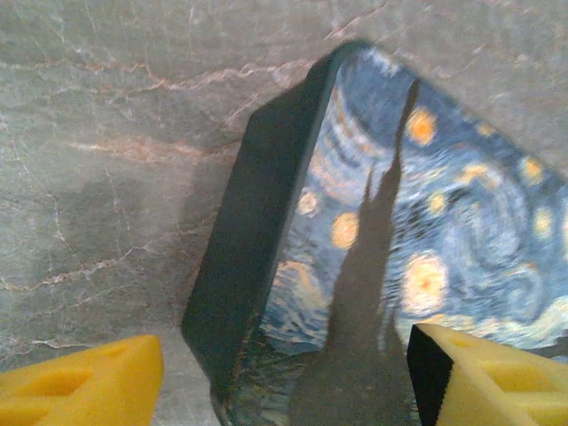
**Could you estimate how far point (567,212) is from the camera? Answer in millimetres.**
164mm.

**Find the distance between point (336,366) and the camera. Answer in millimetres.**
107mm.

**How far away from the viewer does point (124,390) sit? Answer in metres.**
0.074m.

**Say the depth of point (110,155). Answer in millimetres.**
145mm.

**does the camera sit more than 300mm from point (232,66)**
No.

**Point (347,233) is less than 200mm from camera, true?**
Yes.

